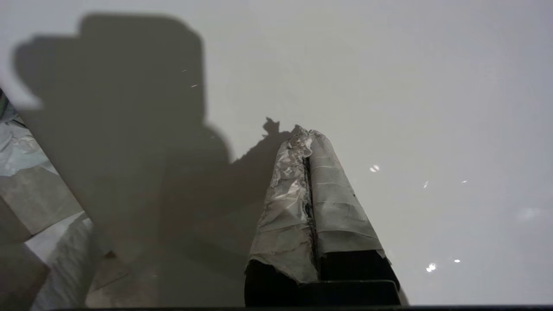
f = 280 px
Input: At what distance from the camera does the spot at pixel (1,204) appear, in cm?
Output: 56.3cm
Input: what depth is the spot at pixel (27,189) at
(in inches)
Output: 23.1in
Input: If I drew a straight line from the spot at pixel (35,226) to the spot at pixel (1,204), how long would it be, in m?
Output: 0.078m
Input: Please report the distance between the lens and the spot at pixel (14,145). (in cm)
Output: 55.1cm
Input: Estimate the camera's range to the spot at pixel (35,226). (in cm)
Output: 61.0cm
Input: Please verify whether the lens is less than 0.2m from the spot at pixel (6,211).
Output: no
